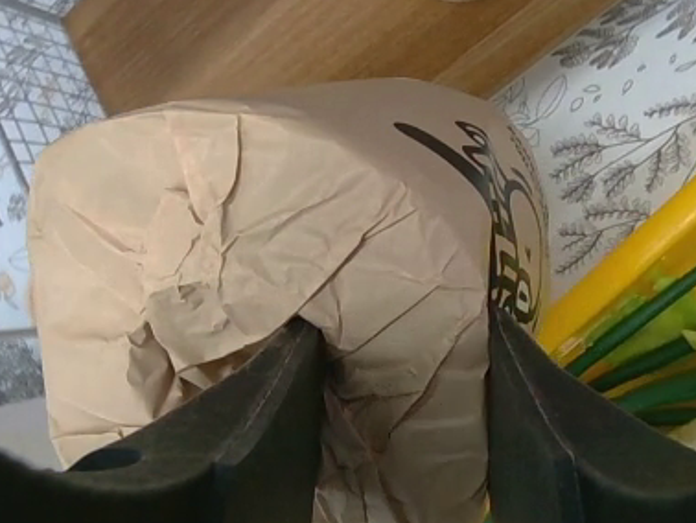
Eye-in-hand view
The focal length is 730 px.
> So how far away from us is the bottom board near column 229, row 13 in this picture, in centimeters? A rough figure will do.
~36 centimeters
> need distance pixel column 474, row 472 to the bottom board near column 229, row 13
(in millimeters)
~293 millimeters
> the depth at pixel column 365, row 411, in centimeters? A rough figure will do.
~13 centimeters
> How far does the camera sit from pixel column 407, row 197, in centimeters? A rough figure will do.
~12 centimeters
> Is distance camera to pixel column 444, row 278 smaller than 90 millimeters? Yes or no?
no
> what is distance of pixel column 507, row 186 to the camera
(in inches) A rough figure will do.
~6 inches
